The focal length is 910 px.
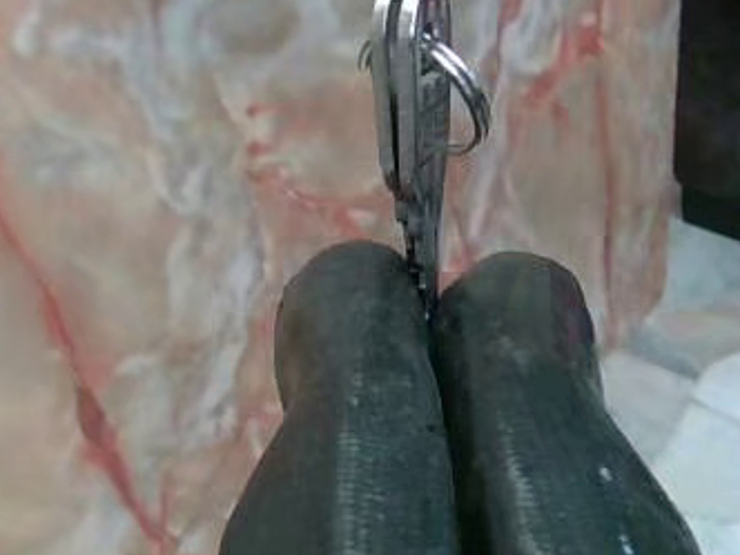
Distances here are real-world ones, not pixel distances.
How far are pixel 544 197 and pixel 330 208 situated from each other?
0.939ft

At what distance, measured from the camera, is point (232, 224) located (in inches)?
22.01

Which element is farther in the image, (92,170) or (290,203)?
(290,203)

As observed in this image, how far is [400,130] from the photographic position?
94 millimetres

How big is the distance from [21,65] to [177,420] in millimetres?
242

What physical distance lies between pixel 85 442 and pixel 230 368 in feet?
0.352

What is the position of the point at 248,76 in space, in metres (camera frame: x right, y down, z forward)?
(-0.072, -0.120, 0.535)

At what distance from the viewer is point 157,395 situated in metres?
0.552

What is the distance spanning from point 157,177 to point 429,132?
0.433 metres

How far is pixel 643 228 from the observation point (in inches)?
39.67

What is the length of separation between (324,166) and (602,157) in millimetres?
396

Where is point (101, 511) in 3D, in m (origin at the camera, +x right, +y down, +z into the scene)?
(-0.163, 0.141, 0.547)

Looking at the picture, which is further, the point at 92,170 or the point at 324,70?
the point at 324,70

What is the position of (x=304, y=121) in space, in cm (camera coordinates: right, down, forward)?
(-4.2, -10.1, 58.0)

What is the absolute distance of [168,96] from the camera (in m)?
0.497

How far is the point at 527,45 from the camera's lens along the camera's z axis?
0.746 m

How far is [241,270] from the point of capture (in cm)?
57.5

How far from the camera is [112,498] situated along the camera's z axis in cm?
55.0

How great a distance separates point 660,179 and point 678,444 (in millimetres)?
414

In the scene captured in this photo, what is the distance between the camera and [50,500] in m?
0.516
